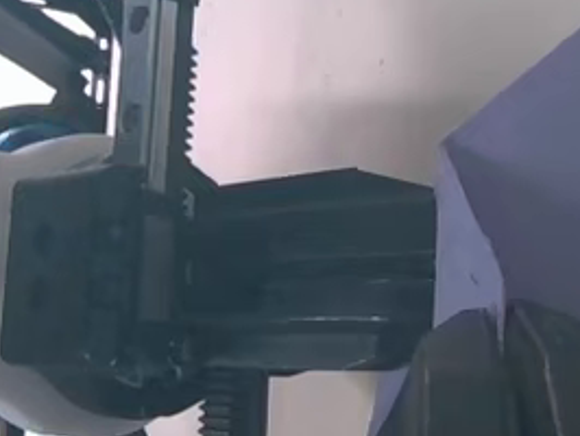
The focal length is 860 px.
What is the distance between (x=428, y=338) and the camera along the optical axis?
8.1 centimetres

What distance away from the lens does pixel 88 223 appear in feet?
0.508

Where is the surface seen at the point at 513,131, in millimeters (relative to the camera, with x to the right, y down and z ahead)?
(32, -12, 118)

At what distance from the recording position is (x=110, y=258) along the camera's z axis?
0.154m

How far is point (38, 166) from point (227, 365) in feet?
0.164

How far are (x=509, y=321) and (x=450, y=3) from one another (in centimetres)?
11.1

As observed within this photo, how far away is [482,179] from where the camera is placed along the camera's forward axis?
115mm

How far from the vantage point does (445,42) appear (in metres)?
0.178

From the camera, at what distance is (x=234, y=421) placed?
0.175 m

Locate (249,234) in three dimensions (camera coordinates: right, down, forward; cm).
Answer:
(-0.7, 0.3, 16.3)

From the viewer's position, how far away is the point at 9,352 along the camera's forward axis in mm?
153

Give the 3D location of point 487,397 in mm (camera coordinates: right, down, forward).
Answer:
(17, 15, 70)

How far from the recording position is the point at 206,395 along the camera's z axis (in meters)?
0.175

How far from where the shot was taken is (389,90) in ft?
0.669
